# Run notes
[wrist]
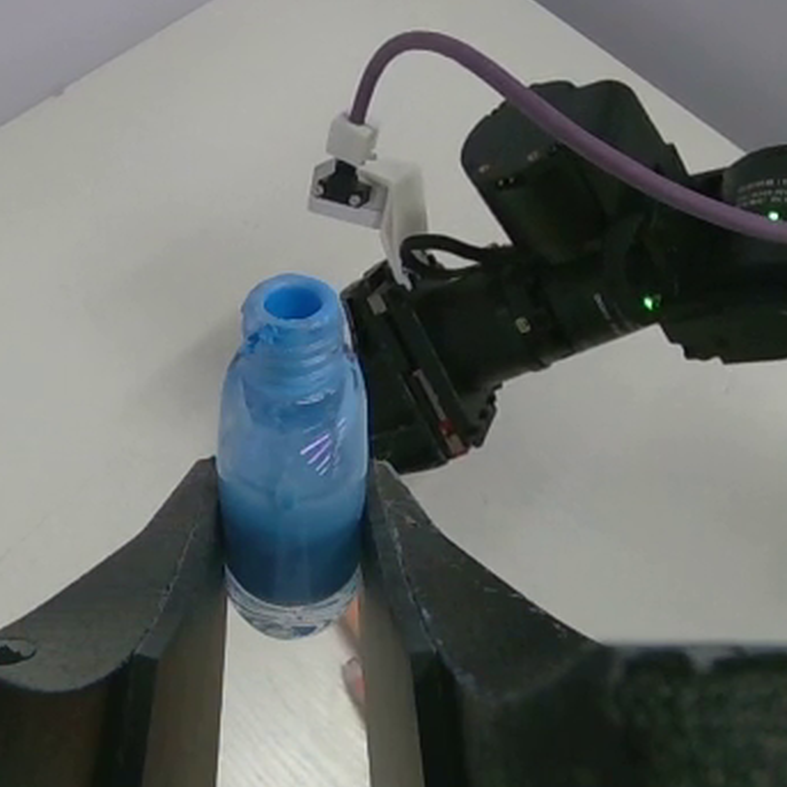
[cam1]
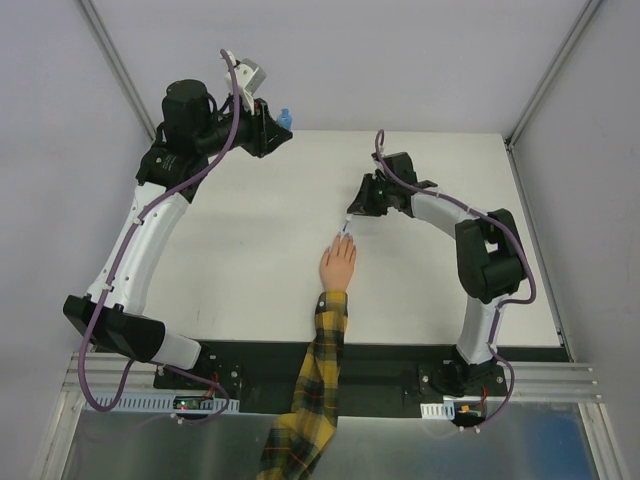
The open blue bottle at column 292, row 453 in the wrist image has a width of 1.9 centimetres.
